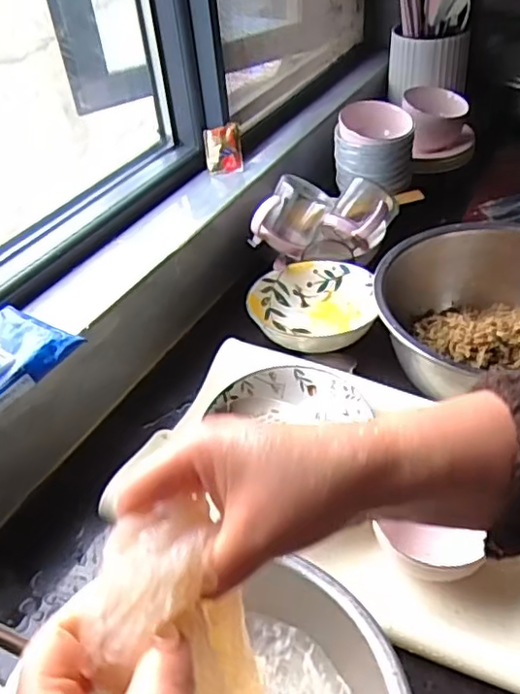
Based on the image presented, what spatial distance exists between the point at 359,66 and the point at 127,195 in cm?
71.0

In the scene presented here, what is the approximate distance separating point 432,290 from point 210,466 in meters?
0.632

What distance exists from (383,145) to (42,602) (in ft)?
2.503

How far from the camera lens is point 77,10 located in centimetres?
110.6

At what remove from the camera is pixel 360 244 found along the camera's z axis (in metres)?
0.892

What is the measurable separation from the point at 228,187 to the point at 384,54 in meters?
0.689

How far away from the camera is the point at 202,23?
0.872m

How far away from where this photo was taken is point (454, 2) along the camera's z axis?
1142 mm

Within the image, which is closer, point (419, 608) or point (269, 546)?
point (269, 546)

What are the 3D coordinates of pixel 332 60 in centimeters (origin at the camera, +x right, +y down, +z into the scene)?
(16.0, -63.3, 134.0)

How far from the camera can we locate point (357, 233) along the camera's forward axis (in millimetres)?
884

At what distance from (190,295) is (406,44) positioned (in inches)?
28.47

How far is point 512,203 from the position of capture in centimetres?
100.7

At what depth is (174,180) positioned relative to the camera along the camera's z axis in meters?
0.982

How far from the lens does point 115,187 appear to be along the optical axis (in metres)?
0.932

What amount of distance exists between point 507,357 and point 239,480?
1.694ft

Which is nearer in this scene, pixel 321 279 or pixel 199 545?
pixel 199 545

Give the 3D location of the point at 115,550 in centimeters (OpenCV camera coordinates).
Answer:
(-6.0, 8.5, 26.0)

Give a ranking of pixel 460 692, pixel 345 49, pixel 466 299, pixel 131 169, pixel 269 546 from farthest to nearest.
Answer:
pixel 345 49, pixel 131 169, pixel 466 299, pixel 460 692, pixel 269 546

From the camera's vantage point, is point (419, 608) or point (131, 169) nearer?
point (419, 608)

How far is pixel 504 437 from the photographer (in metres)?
0.269

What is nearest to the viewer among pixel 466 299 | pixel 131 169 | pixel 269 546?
pixel 269 546

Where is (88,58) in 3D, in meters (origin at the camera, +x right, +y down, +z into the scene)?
(-0.323, -0.544, 1.145)
